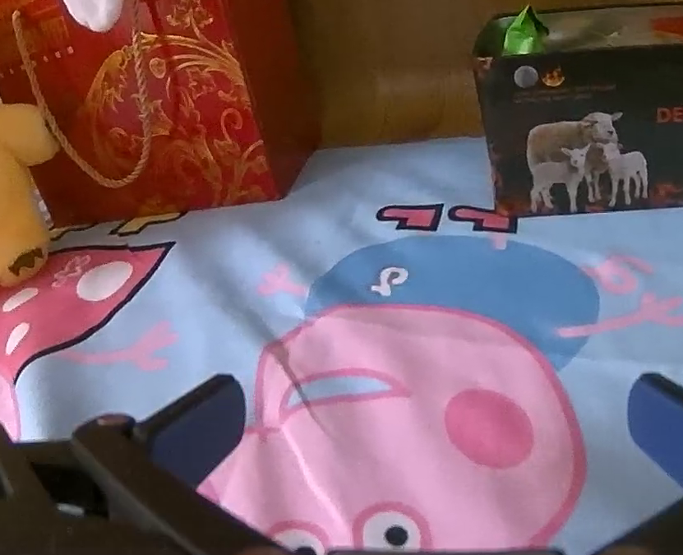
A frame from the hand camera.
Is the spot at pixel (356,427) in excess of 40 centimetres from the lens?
no

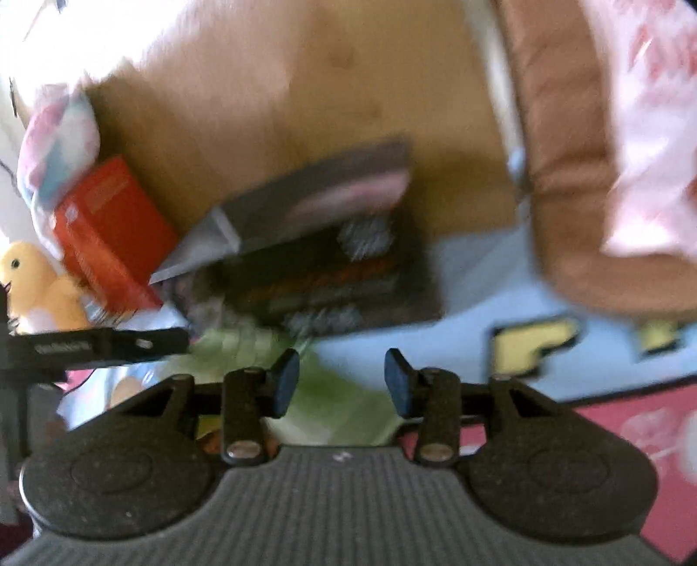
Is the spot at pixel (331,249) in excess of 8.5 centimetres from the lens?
yes

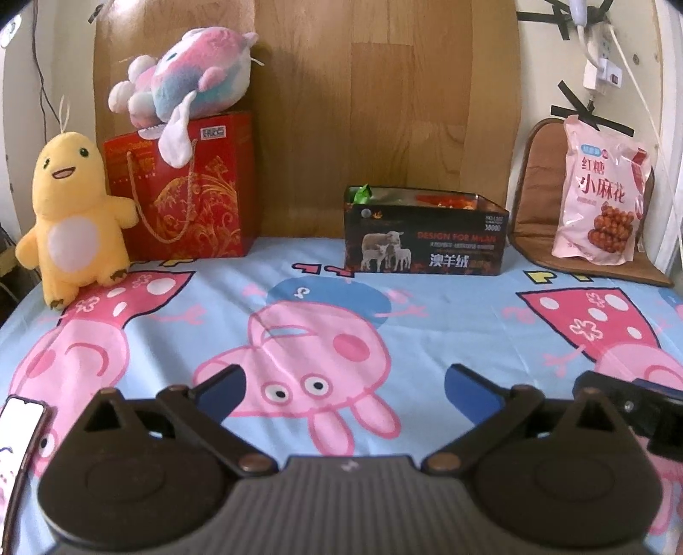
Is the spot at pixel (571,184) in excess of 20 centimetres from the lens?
yes

